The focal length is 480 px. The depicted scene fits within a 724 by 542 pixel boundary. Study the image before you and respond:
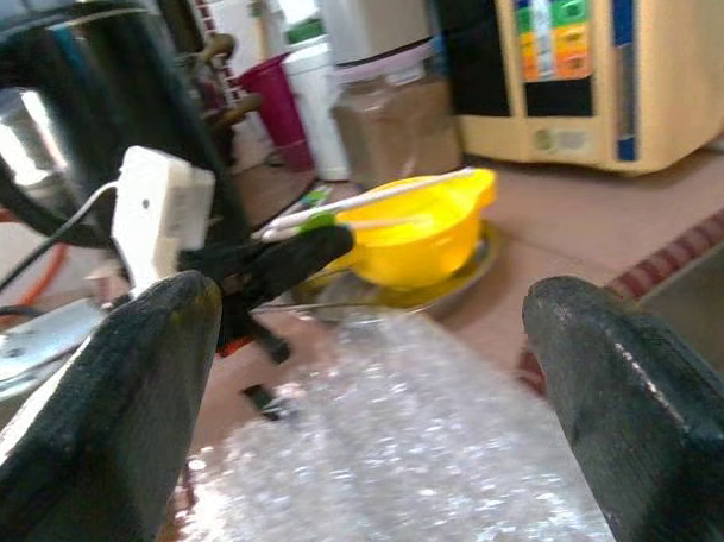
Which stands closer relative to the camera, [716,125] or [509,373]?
[509,373]

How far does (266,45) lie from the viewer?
0.81 metres

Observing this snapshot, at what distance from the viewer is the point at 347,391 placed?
22.6cm

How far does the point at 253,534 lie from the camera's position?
0.598 ft

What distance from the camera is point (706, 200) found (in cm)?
35.2

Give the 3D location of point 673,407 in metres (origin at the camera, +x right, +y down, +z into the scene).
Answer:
(0.038, 0.017, 0.058)

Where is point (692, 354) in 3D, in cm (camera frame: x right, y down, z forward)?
(4.4, 1.1, 6.4)

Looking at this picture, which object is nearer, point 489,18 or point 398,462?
point 398,462

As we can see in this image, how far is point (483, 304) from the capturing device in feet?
1.04

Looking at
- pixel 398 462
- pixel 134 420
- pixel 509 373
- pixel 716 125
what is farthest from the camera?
pixel 716 125

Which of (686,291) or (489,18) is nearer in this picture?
(686,291)

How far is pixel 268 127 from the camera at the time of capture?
733 millimetres

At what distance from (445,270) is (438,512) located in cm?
18.3

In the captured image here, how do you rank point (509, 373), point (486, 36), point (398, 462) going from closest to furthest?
point (398, 462) < point (509, 373) < point (486, 36)

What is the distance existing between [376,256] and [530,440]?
0.17 m

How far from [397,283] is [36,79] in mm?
348

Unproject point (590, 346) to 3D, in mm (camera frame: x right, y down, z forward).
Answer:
(35, 12, 74)

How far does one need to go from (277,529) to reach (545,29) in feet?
1.30

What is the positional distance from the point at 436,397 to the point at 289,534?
0.251 ft

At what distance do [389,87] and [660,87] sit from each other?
0.23m

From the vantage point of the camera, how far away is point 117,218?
24.0 cm

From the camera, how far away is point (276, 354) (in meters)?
0.28

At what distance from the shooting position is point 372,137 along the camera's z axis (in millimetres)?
489
